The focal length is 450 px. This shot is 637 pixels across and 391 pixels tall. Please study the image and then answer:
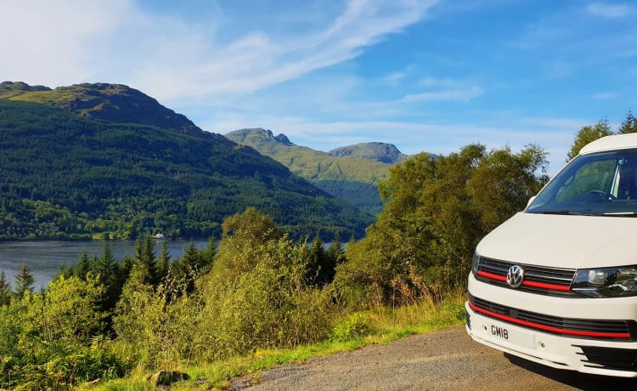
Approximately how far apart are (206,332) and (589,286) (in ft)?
22.2

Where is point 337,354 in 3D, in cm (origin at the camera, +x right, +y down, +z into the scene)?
(29, 242, 688)

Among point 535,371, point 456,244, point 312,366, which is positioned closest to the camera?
point 535,371

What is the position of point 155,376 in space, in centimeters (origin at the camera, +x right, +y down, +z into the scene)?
(-214, 238, 595)

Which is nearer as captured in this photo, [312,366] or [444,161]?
[312,366]

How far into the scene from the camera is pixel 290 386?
5.39m

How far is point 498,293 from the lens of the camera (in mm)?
4605

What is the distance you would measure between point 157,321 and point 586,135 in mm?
32392

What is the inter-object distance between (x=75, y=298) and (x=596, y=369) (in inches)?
1026

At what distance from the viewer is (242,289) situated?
918 centimetres

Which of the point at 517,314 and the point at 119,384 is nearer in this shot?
the point at 517,314

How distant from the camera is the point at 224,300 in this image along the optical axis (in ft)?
30.3

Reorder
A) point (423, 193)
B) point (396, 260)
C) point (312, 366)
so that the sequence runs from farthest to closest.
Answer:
point (423, 193), point (396, 260), point (312, 366)

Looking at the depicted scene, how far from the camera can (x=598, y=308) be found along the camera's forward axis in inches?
152

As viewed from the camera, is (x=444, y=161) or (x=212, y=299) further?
(x=444, y=161)

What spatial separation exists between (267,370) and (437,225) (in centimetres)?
2519

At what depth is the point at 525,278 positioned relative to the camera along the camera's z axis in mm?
4410

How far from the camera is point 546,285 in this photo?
166 inches

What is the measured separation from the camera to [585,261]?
4.02m

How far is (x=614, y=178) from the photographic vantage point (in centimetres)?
556

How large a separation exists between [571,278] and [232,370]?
14.1ft

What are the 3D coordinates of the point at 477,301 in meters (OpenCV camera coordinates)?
(1.76, 1.17, 5.00)

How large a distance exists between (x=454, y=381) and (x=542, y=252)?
1853 millimetres
